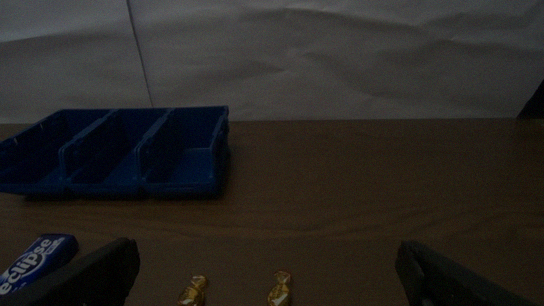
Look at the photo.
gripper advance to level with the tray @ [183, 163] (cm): 33.1
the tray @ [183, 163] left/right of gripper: left
